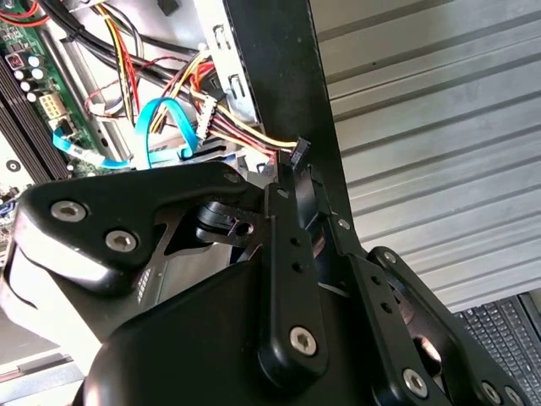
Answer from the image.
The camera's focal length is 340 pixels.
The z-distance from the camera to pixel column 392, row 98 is 347 millimetres.
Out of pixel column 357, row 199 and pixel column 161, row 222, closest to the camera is pixel column 161, row 222.
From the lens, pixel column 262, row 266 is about 88 millimetres away.
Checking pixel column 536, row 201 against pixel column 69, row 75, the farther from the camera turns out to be pixel column 536, row 201.
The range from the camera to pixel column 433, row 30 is 322 millimetres.
